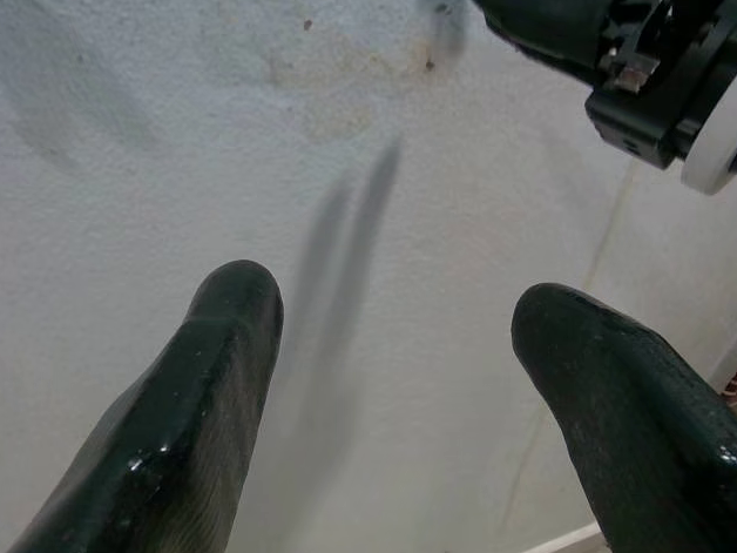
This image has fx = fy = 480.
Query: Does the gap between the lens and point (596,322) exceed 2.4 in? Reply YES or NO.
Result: YES
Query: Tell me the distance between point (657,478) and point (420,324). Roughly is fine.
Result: 12 in
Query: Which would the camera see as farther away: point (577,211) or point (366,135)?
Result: point (577,211)
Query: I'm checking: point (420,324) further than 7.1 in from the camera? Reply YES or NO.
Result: YES
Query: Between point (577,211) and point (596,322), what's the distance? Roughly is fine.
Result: 12 in
